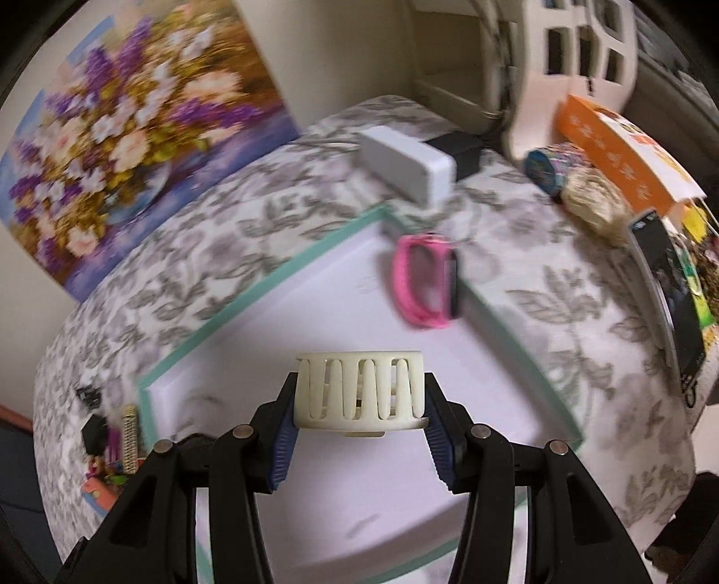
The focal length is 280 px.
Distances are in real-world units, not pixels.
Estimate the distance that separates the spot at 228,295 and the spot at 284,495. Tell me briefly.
Straight line: 19.1cm.
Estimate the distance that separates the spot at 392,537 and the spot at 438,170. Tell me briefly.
Straight line: 28.0cm.
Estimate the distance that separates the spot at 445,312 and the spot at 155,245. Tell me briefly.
Straight line: 42.7cm.
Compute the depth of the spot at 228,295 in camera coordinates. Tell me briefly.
25.4cm or so.
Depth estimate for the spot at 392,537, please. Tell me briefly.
The depth is 13.5cm.
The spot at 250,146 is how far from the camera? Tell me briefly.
It's 34.3cm away.
